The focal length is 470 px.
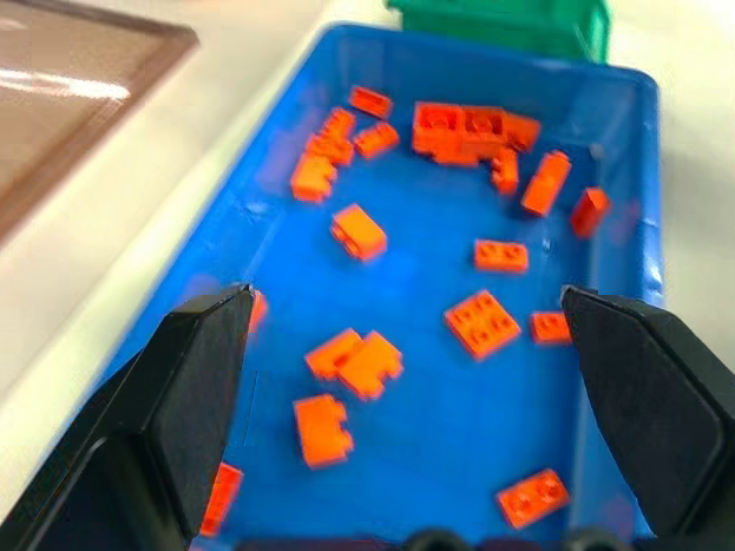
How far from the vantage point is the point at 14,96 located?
0.372 metres

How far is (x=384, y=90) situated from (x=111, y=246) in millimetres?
226

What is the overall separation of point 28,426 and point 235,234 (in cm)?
14.6

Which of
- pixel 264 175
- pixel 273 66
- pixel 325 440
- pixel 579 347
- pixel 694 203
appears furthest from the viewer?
pixel 273 66

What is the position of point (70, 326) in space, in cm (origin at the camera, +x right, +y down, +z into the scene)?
(-17.4, 3.0, 27.0)

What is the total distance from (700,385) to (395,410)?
187 millimetres

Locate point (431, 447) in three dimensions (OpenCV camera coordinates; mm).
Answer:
(31, 85, 228)

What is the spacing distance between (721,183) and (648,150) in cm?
11.3

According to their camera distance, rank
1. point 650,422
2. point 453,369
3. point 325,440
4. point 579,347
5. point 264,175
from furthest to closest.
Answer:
point 264,175, point 453,369, point 325,440, point 579,347, point 650,422

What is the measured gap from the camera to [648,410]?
0.070 m

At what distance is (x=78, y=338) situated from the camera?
0.874ft

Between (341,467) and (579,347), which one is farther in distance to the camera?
(341,467)

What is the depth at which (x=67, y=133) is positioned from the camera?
1.136ft

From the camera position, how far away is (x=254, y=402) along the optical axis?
24.1 centimetres

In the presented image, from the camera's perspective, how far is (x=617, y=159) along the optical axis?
0.296 metres

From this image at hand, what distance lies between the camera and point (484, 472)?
0.222 meters

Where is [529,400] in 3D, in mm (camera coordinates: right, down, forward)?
(84, 65, 240)

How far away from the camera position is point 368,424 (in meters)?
0.235

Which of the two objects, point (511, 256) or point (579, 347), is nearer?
point (579, 347)

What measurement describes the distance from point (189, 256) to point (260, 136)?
89 millimetres

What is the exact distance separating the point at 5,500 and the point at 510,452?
0.245 metres

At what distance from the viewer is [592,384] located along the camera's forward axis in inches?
3.47

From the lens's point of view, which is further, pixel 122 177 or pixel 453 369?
pixel 122 177
